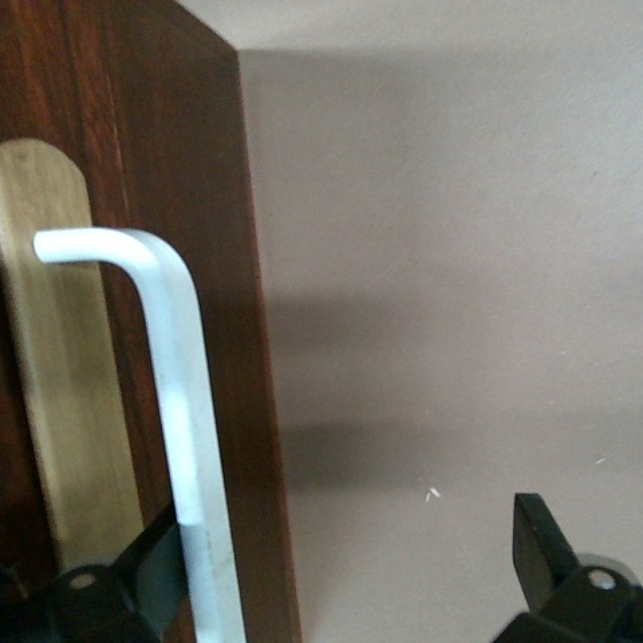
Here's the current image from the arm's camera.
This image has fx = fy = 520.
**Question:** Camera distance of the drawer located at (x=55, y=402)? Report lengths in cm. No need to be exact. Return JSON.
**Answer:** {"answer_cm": 13}

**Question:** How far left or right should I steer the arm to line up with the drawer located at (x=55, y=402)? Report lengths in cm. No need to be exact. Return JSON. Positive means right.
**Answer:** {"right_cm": -7}

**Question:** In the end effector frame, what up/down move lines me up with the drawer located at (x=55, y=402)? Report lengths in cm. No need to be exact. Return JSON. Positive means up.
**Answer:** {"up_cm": 5}

